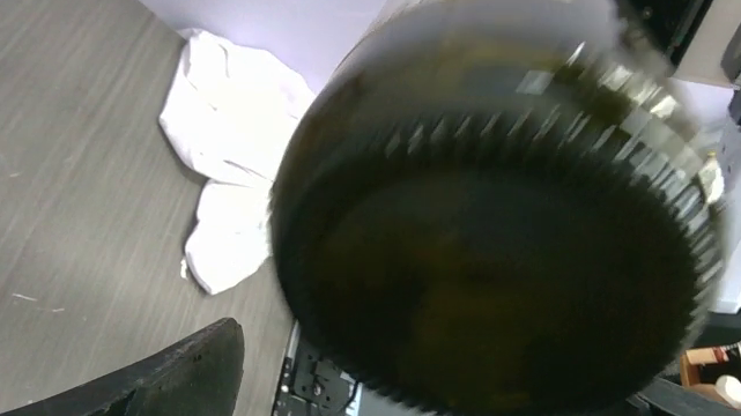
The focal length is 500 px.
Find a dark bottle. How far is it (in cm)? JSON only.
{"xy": [496, 222], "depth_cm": 6.9}
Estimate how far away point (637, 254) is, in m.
0.07
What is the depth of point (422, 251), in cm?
7.3
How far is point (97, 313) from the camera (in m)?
0.45
